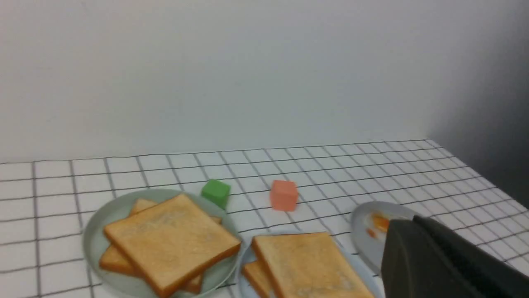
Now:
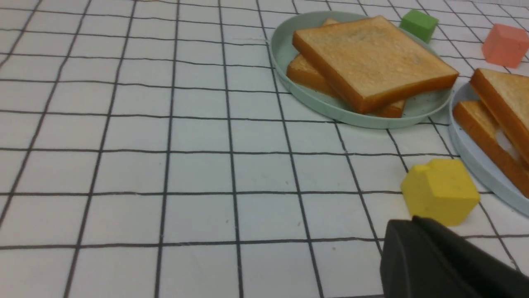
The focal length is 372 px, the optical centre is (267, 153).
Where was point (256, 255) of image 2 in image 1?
out of view
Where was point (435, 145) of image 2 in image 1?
out of view
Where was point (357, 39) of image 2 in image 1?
[160, 224]
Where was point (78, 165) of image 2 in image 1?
out of view
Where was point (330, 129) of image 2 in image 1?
out of view
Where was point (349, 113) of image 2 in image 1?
[154, 297]
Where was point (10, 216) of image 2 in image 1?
out of view
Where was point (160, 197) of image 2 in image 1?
out of view
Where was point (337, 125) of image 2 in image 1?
out of view
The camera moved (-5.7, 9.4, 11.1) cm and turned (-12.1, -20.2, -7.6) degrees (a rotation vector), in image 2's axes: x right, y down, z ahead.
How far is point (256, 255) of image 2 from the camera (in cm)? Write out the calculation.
Same point in image 1: out of view, so can't triangulate
Estimated depth ≈ 23.6 cm
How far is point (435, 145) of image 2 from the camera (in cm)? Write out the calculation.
Same point in image 1: out of view, so can't triangulate
Estimated depth ≈ 34.1 cm
